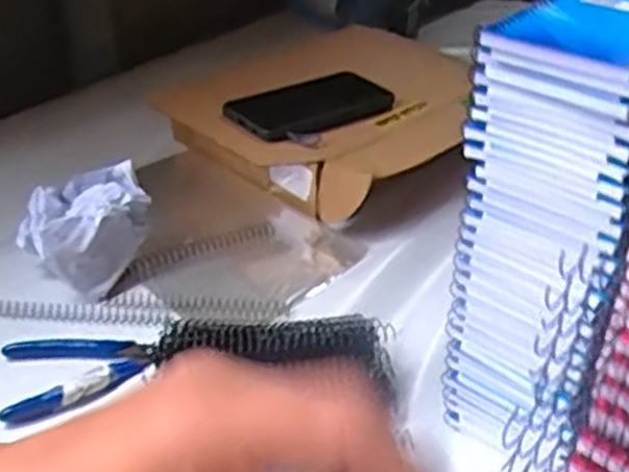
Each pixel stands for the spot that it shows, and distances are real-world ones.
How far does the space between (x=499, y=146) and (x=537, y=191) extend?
0.03 metres

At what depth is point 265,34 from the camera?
3.852 ft

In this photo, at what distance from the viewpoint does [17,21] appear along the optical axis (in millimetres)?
974

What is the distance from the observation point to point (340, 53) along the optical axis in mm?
892

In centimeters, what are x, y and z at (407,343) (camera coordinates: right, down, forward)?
(7.3, 8.3, 62.8)

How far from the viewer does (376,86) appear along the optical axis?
84.7cm

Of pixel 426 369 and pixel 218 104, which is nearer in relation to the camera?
pixel 426 369

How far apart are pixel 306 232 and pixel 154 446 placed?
1.908ft

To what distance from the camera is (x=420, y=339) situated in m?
0.64

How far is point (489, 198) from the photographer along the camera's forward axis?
46.6 cm

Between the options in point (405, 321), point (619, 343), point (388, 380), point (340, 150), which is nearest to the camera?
point (619, 343)

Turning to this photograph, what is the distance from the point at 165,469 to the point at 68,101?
2.563ft

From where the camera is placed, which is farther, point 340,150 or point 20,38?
point 20,38

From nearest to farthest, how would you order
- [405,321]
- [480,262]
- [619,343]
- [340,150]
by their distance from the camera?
[619,343]
[480,262]
[405,321]
[340,150]

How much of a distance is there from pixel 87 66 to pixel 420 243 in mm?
604

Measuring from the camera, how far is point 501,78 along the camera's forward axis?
0.42 meters

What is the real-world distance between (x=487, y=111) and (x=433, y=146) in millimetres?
321

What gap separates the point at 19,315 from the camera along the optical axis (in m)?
0.63

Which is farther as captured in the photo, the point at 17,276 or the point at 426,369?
the point at 17,276

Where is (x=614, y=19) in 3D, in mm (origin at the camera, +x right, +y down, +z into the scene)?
(173, -124, 450)

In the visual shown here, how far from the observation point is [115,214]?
642 mm

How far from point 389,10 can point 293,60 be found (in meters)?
0.30

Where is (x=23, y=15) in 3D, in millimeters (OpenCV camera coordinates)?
(-353, -269, 977)
